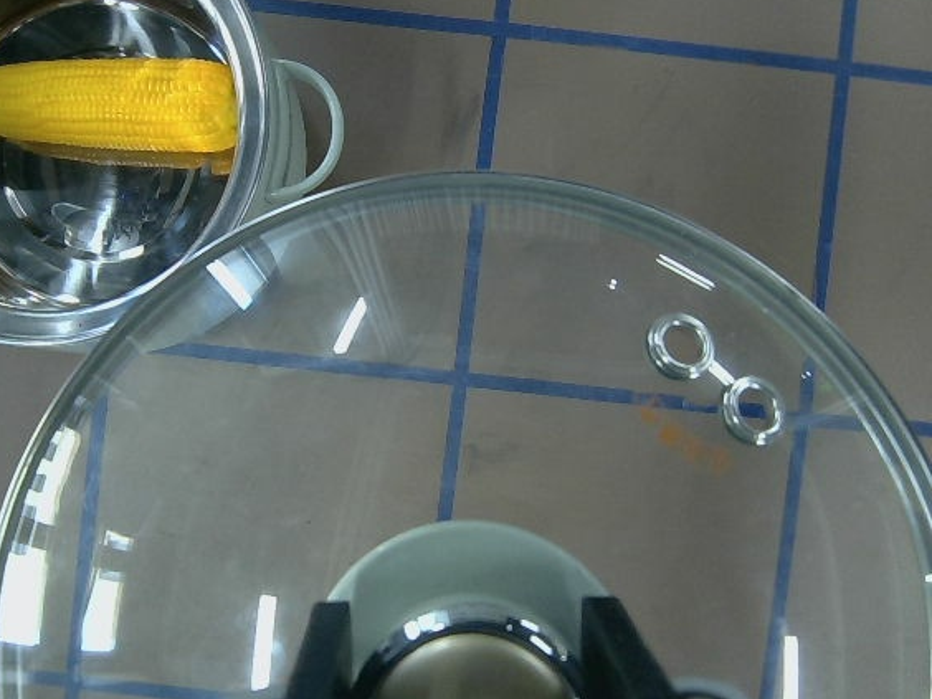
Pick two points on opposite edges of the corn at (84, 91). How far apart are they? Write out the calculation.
True span ≈ 4.7 cm
Edge pixels: (84, 60), (84, 146)
Span in the image = 146 − 60 = 86 px
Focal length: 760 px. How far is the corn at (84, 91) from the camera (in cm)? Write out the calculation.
Depth = focal length × true span / span in the image = 760 × 4.7 / 86 = 41.5 cm
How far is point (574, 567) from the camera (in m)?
0.15
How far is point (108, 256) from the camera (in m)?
0.48
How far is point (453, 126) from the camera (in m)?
0.52
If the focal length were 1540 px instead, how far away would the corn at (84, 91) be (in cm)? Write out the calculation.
Depth = focal length × true span / span in the image = 1540 × 4.7 / 86 = 84.2 cm
